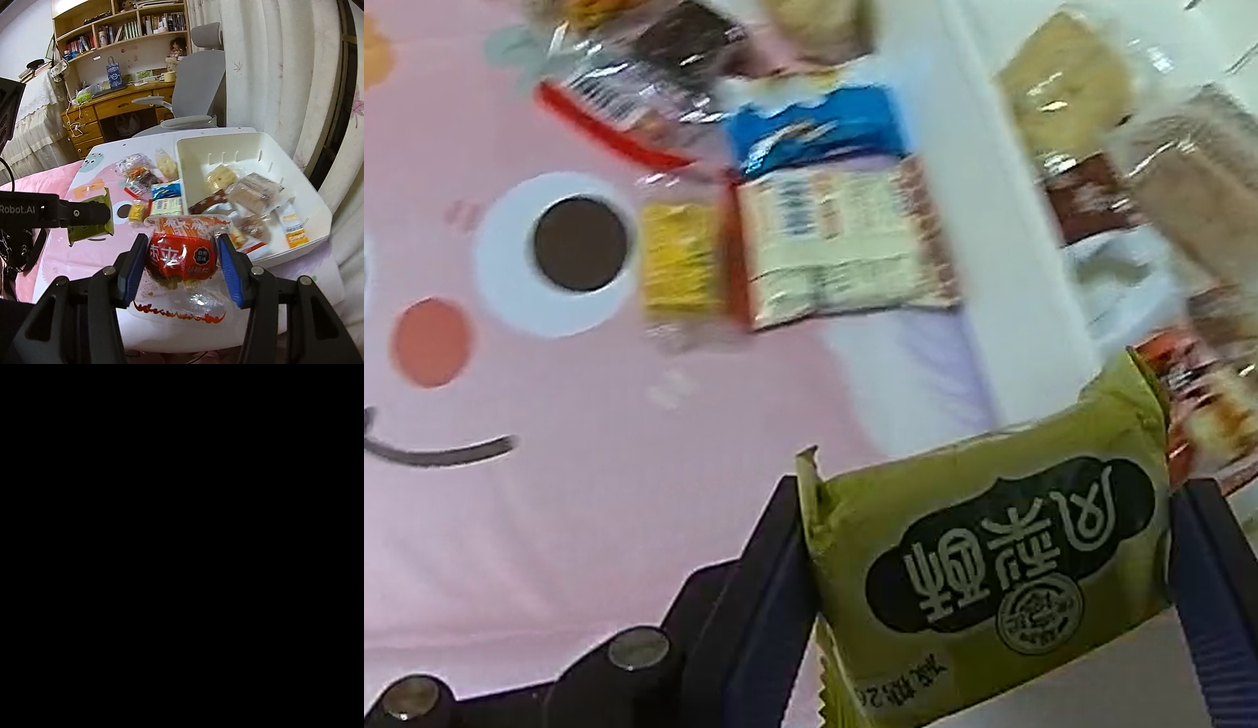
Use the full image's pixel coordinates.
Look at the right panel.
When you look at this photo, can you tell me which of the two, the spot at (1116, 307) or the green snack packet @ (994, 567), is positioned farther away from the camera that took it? spot at (1116, 307)
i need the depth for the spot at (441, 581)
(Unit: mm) 258
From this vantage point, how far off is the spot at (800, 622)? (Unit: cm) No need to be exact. 11
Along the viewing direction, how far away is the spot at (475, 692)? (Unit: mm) 248
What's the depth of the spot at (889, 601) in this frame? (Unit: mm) 109
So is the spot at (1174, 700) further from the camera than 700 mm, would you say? No
